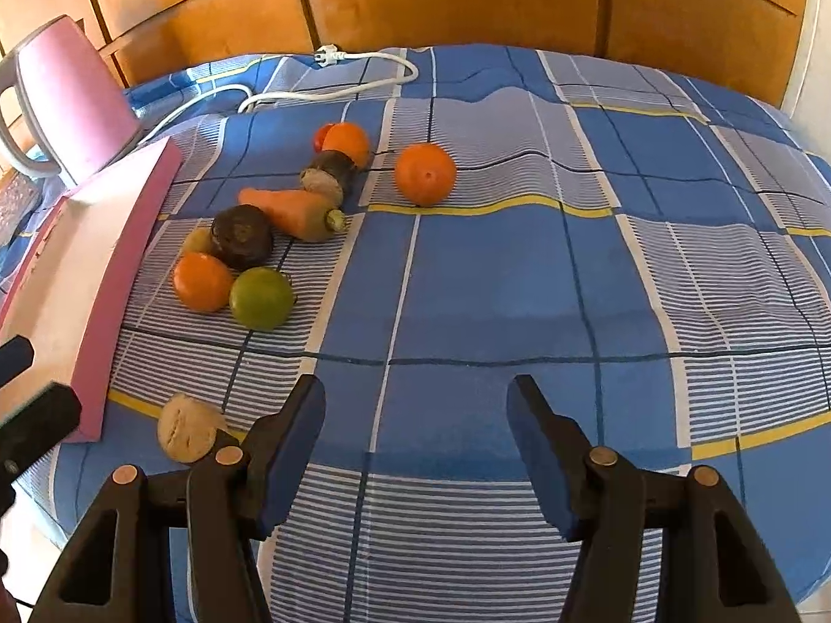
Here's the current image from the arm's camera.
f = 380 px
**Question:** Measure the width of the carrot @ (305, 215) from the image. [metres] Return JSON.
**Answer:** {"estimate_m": 0.027}

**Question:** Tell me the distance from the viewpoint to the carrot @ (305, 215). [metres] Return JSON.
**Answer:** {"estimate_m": 0.209}

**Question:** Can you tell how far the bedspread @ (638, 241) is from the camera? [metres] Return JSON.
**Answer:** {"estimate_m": 0.195}

